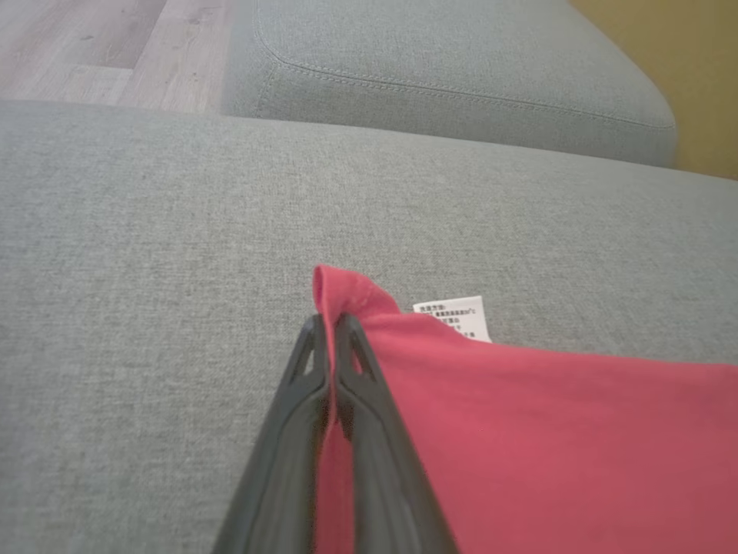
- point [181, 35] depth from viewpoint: 1018 mm
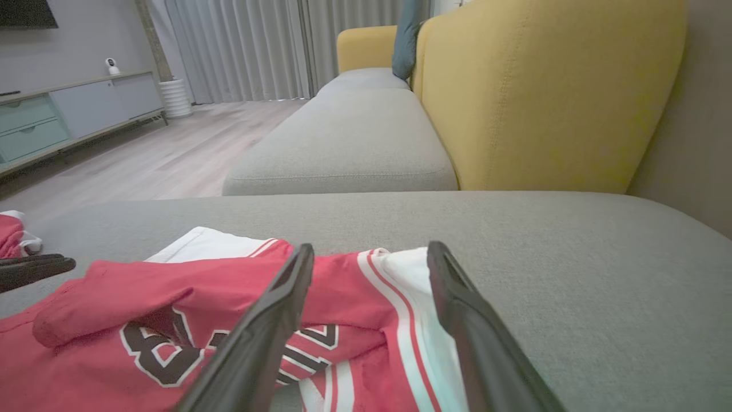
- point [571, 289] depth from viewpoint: 254 mm
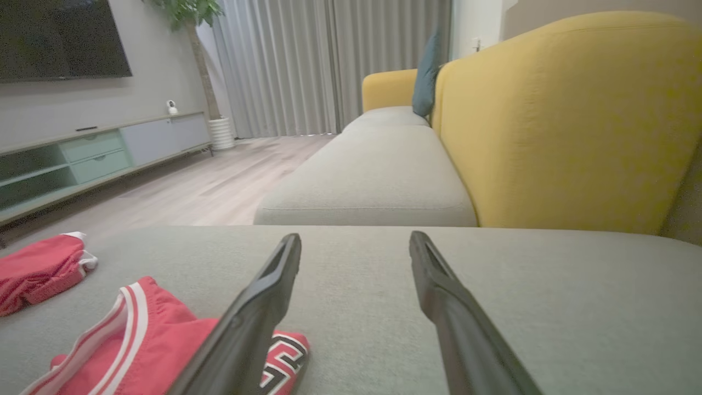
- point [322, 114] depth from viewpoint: 3747 mm
